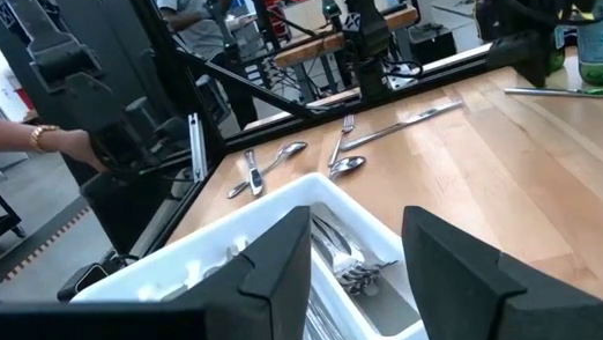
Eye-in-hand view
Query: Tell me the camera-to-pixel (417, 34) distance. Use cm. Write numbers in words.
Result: Two hundred ninety-seven centimetres
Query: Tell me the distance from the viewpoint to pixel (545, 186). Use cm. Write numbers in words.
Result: Thirty-six centimetres
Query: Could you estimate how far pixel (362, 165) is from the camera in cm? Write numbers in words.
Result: Fifty-four centimetres
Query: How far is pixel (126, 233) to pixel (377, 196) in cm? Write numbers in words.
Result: Two hundred twenty centimetres
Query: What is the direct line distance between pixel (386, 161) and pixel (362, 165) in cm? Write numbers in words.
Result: Four centimetres
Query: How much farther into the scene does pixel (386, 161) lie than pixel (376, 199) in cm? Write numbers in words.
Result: Eight centimetres
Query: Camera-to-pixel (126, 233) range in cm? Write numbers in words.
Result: Two hundred thirty-one centimetres
